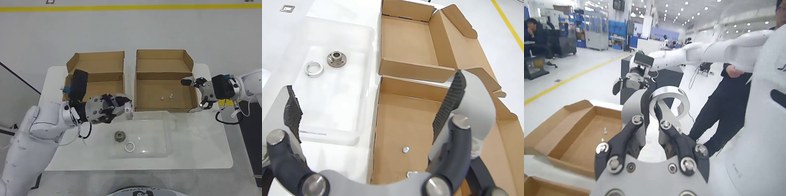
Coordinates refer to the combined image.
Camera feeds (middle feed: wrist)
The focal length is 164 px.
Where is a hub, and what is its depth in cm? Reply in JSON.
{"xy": [334, 59], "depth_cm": 46.1}
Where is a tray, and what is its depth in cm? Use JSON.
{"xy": [345, 39], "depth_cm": 50.1}
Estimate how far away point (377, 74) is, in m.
0.480
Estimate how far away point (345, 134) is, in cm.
37.0
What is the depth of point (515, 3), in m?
2.774
